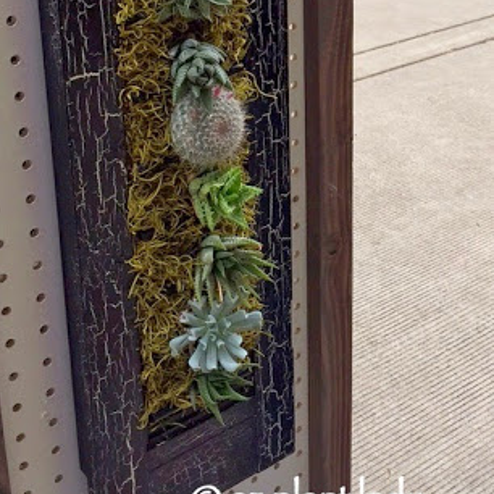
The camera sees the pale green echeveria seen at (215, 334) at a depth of 98 cm.
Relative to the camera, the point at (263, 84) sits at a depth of 100 cm.
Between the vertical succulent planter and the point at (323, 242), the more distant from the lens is the point at (323, 242).
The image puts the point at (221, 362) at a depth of 99 cm.
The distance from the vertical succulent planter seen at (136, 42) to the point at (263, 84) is 11 cm.
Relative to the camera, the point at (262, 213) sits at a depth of 102 cm.
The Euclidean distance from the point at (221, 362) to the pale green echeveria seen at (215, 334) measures 2 cm.
